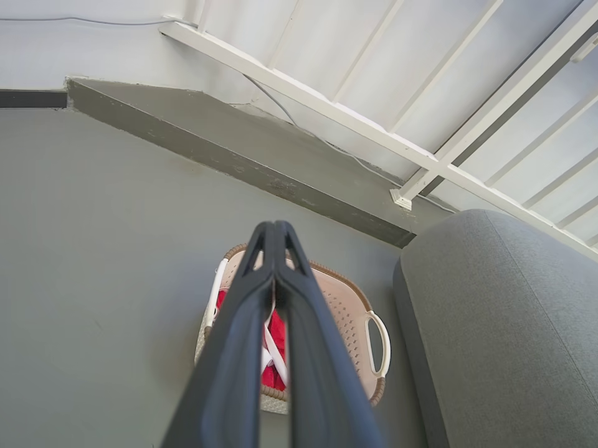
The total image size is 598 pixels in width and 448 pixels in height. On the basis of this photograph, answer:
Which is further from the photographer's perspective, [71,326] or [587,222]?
[587,222]

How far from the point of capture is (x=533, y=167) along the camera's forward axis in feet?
3.485

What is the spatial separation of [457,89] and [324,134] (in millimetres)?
455

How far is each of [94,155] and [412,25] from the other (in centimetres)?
96.5

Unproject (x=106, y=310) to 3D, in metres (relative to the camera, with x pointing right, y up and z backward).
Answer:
(-0.308, -0.140, -0.456)

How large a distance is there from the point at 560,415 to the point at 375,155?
3.010 ft

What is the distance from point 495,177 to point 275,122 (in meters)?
0.742

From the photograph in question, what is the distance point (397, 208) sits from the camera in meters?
1.046

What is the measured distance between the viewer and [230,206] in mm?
748

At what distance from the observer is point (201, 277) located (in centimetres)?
58.2

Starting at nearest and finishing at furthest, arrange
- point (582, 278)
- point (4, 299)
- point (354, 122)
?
point (4, 299) → point (582, 278) → point (354, 122)

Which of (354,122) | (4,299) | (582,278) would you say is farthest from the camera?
(354,122)

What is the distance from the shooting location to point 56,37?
544mm

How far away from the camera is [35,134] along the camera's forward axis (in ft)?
1.884

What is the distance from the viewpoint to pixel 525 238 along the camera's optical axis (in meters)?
0.618

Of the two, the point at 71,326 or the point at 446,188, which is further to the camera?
the point at 446,188

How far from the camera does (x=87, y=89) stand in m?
0.645

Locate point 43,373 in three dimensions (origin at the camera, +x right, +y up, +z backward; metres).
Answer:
(-0.341, -0.202, -0.364)

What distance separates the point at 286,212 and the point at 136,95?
496mm

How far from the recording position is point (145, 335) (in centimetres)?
46.4

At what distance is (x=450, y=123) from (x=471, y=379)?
0.903m

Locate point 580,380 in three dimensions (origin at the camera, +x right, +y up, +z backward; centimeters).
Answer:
(37.2, -20.7, -42.6)
